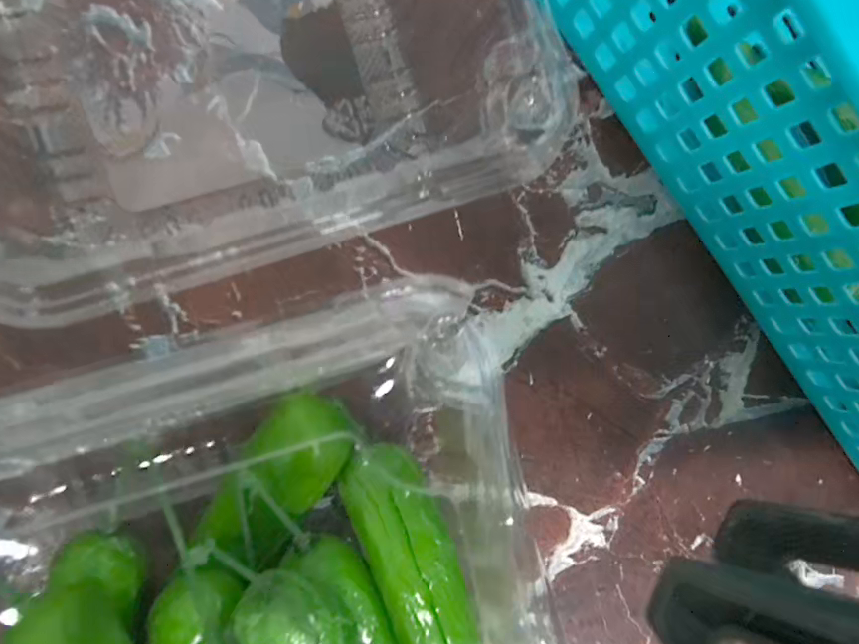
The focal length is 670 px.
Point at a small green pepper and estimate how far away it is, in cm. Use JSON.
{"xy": [293, 458], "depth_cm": 15.8}
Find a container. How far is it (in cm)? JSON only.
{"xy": [167, 44], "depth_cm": 18.1}
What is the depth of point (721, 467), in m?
0.230
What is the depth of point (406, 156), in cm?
19.9
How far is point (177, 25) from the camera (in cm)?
18.2
